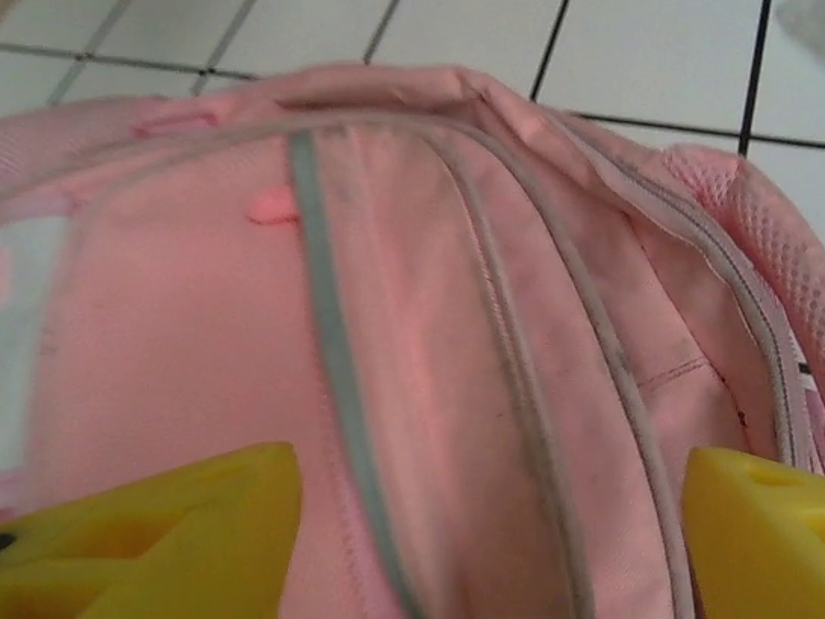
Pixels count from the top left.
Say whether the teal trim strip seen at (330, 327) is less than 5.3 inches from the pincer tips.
yep

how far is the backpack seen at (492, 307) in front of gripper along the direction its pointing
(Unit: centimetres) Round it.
8 centimetres

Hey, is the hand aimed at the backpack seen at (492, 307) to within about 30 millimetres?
yep

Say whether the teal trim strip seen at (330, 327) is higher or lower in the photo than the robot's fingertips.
higher

